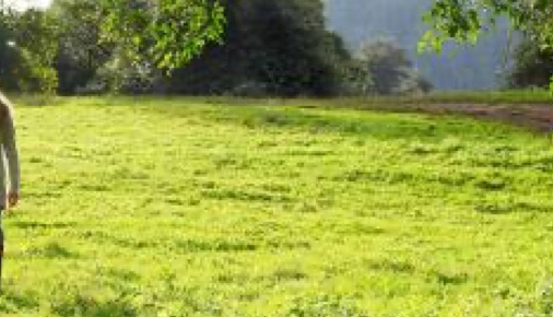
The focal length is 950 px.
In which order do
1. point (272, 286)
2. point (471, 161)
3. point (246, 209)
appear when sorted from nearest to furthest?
1. point (272, 286)
2. point (246, 209)
3. point (471, 161)

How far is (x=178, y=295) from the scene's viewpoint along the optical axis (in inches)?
424

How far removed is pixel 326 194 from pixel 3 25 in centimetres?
3889

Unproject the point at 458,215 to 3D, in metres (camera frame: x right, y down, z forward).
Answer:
(4.11, 1.30, 22.01)

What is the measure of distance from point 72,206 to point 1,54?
3857 cm

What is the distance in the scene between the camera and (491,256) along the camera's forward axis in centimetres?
1639

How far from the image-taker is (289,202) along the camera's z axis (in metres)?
22.3

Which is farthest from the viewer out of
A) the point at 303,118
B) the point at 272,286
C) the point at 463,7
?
the point at 303,118

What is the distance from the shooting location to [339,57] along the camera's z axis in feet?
212

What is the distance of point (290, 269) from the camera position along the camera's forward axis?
13.5 meters

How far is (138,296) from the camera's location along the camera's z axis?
1038cm

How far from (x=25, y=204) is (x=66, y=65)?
47240mm

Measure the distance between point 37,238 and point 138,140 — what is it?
15.5 m

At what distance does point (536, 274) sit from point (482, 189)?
1132 cm

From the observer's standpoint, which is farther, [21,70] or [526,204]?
[21,70]

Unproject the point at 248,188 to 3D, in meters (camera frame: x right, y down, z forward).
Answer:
(-0.69, 0.74, 23.51)

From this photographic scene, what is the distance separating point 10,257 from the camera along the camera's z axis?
13.4 m

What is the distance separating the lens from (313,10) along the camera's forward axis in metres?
60.8

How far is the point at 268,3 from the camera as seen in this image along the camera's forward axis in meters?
58.5

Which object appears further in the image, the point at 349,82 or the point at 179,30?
the point at 349,82

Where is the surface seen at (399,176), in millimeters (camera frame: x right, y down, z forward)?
(3363, 491, 26505)

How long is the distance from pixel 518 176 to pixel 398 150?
14.1 feet

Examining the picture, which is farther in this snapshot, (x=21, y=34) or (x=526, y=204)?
(x=21, y=34)
